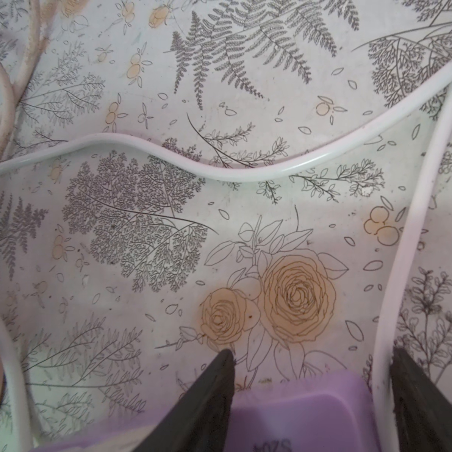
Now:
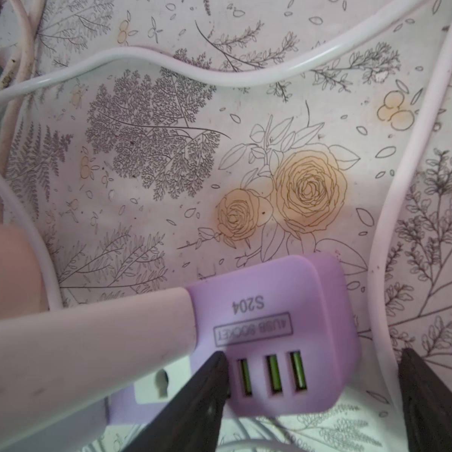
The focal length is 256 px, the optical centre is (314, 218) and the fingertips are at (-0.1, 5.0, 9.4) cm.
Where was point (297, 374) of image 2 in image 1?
out of view
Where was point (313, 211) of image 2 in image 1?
[301, 319]
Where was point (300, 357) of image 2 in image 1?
out of view
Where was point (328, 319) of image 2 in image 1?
out of view
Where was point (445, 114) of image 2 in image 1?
[428, 234]
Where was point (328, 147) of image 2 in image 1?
[317, 254]
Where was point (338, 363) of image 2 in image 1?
out of view
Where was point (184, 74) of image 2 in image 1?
[173, 163]
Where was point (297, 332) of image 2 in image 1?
out of view
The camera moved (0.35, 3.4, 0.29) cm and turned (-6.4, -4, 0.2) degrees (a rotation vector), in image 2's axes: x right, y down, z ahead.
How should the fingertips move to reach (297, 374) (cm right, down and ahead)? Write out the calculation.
Same point in image 1: out of view, so can't triangulate
Depth by eye ~ 8.3 cm
Right of the camera ~ -0.5 cm
Down from the camera ~ 4.7 cm
Offset = (right, down, depth) - fingertips = (-0.5, 4.7, 8.3) - (-0.1, 5.0, 9.4) = (-0.4, -0.3, -1.1) cm
If I closed now, would that point be between the fingertips? yes
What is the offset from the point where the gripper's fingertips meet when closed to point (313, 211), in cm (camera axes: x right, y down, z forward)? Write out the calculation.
Same point in image 1: (301, 319)
Lens distortion: small
With the camera's turn undone = (301, 319) rotated by (6.4, 4, -0.2) degrees = (319, 287)
Parallax in y = 287 - 211 = 76 px
Pixels from centre = 287 - 218 = 69 px
Depth = (focal length * move down - pixels from centre * move ahead) / parallax = (256 * 3.4 - 69 * 0.29) / 76 = (870.4 - 20.01) / 76 = 850.39 / 76 = 11.2 cm
Right of the camera = (x - centre x) * depth / focal length = (313 - 314) * 11.2 / 256 = 0.0 cm
Down from the camera = (y - centre y) * depth / focal length = (211 - 218) * 11.2 / 256 = -0.3 cm
Offset = (right, down, depth) - fingertips = (0.0, -0.3, 11.2) - (-0.1, 5.0, 9.4) = (0.1, -5.3, 1.8) cm
If I closed now, would that point be between the fingertips? no
